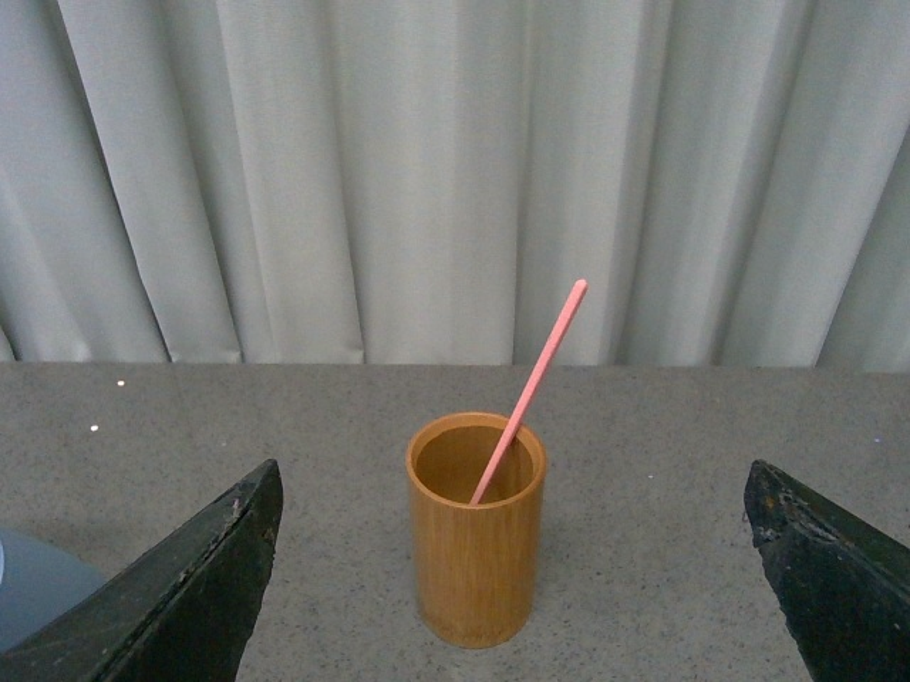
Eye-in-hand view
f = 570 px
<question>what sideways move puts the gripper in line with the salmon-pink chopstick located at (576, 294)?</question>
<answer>right by 6.0 cm</answer>
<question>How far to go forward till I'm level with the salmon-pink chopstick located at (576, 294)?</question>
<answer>21.7 cm</answer>
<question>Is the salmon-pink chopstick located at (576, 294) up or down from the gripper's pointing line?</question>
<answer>down</answer>
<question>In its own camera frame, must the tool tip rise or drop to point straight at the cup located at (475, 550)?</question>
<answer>down</answer>
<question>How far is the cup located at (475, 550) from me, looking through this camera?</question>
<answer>30.8 cm</answer>
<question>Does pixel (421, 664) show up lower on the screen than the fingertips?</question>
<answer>yes</answer>
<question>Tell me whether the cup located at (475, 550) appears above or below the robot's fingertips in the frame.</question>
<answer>below</answer>
